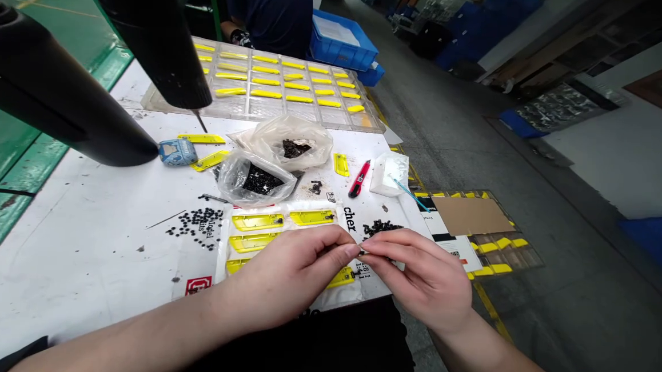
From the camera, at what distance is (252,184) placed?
313mm

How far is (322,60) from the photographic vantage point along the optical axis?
1153mm

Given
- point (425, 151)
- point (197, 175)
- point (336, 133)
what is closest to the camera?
point (197, 175)

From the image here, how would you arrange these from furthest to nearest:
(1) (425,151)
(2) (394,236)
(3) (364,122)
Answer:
(1) (425,151), (3) (364,122), (2) (394,236)

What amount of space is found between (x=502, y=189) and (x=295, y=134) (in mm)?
2586

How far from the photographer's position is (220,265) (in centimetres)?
24.5

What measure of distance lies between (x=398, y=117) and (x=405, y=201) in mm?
1998

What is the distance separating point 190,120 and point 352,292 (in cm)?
50.6

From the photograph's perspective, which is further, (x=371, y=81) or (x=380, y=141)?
(x=371, y=81)

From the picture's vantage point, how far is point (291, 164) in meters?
0.324

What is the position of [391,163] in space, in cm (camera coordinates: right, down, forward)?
(14.5, -7.4, 43.6)

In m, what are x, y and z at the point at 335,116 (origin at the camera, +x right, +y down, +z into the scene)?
(0.011, -0.262, 0.498)

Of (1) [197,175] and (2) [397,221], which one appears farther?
(2) [397,221]

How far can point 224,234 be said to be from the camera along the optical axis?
0.265 meters

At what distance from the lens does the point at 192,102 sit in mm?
133

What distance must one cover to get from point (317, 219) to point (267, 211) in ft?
0.290

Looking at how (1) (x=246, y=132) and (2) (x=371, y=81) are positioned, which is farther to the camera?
(2) (x=371, y=81)

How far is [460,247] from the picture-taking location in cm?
65.2

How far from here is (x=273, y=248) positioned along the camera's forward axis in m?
0.173

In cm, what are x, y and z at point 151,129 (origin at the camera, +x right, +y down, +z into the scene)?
(-32.4, -13.5, 30.4)

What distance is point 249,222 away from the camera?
282 mm

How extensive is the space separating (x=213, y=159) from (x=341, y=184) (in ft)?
0.816

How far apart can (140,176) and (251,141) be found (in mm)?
185
